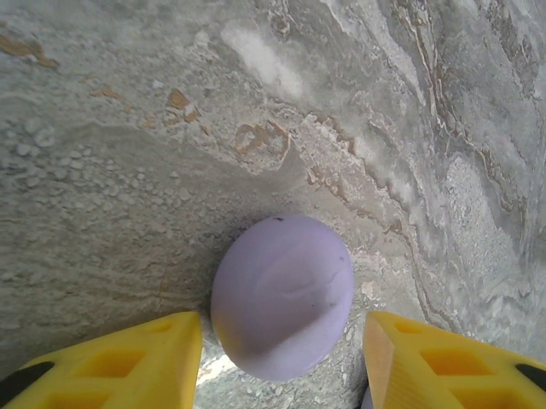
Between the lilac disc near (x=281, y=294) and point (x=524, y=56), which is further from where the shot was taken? point (x=524, y=56)
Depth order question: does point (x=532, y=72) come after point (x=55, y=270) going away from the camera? yes
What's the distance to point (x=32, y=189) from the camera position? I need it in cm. approx. 7.0 cm
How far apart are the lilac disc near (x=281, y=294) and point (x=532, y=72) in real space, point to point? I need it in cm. approx. 31.8 cm
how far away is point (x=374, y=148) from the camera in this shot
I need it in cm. approx. 14.5 cm
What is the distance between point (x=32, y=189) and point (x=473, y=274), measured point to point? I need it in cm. approx. 25.1 cm
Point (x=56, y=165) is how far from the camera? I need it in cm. approx. 7.2 cm
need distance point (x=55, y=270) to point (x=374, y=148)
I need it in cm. approx. 12.3 cm
